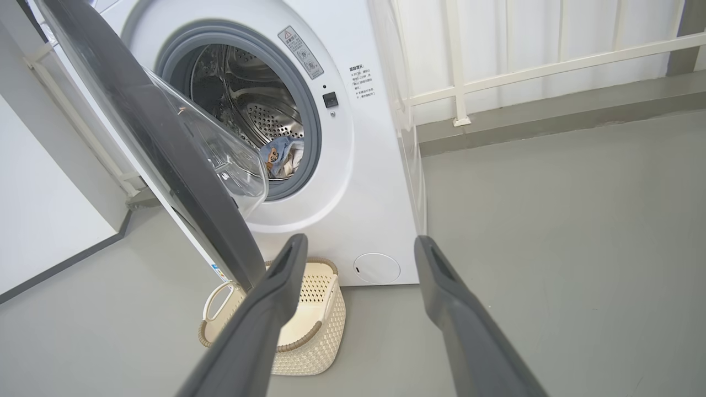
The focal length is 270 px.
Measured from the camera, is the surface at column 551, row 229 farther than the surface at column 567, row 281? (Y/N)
Y

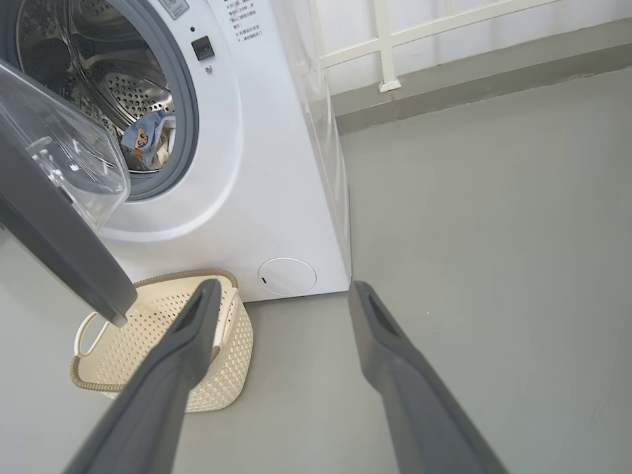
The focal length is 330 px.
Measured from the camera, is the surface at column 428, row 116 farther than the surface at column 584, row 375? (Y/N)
Y

